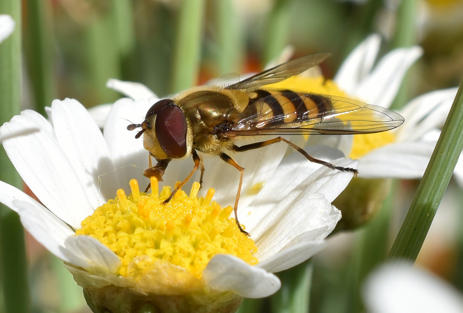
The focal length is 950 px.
**Question:** Tell me the distance from the viewpoint to the macro insect on flower at (251, 118). (Unit: cm) Roughly is fine.
**Answer:** 5

**Question:** What's the spatial distance between pixel (265, 148) and pixel (73, 224) in cm? Roughly is fine.
**Answer:** 1

**Question:** If I'm looking through this camera, how far away is the blurred white flower at (383, 91) in cm? Roughly is fine.
**Answer:** 6

**Question:** How far off is pixel (260, 122) from whoever took this picture in cm? Roughly is fine.
**Answer:** 5

**Question:** distance from camera to pixel (73, 224) in cm? Roughly is fine.
**Answer:** 5

